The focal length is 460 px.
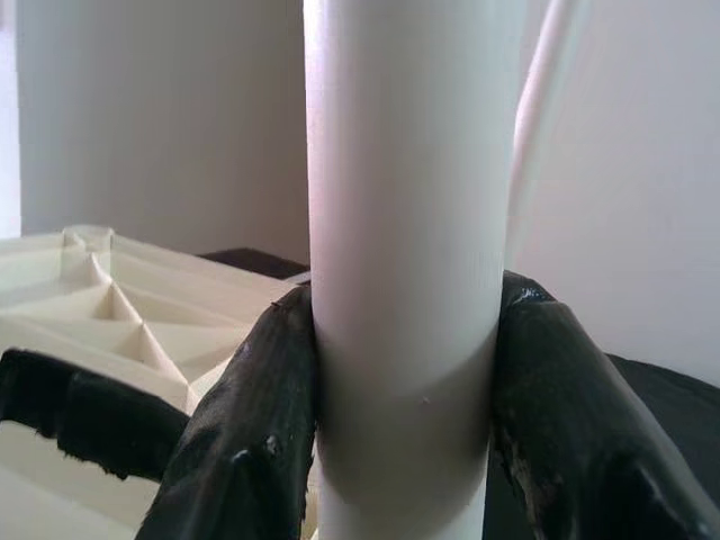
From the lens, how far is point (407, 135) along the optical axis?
2.47 inches

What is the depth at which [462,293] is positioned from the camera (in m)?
0.07

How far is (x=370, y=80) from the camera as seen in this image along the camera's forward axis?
2.45 inches

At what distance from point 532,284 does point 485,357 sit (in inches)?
0.70

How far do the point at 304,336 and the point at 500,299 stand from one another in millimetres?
33

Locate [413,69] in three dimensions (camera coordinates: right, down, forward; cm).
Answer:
(0.7, -2.6, 6.1)

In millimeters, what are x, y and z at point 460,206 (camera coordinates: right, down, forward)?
(14, -8, 65)

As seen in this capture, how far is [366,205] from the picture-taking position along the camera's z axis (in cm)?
6.6

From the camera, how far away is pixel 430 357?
0.07 m

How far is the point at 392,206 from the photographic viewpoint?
0.07 metres

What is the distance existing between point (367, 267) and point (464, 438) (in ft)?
0.11

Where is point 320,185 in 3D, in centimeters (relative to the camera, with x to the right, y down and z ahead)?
(-0.6, -1.2, 7.2)

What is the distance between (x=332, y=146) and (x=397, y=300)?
2.5 centimetres

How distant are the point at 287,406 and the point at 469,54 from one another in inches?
2.11

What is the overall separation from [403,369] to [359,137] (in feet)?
0.12

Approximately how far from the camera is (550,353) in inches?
2.55

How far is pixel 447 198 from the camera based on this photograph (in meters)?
0.07

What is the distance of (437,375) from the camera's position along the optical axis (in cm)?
7.0
